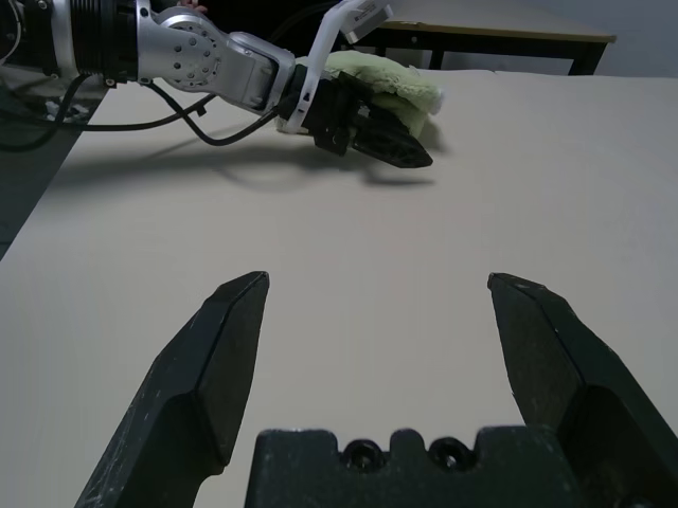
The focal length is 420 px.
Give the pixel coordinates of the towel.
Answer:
(387, 76)

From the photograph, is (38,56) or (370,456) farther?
(38,56)

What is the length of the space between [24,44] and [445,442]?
1.279 feet

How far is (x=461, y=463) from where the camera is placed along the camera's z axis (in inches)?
2.46

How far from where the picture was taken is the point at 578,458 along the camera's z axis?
8.2 centimetres

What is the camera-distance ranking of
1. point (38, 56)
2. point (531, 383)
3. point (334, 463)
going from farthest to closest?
point (38, 56) > point (531, 383) > point (334, 463)

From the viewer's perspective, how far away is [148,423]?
70 millimetres

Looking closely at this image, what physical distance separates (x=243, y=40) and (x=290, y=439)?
38.2 centimetres

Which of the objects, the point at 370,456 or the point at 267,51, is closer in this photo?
the point at 370,456

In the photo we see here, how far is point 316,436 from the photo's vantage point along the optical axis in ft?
0.21

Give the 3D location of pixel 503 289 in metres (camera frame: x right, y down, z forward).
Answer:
(0.046, 0.010, 0.114)

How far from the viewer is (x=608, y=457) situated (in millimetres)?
74

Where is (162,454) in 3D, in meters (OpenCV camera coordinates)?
(-0.030, 0.035, 0.071)

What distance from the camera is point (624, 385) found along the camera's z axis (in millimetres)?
75

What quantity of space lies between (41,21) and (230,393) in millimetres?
346

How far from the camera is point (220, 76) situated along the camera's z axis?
371 millimetres

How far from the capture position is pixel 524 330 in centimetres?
10.1

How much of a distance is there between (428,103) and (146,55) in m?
0.27
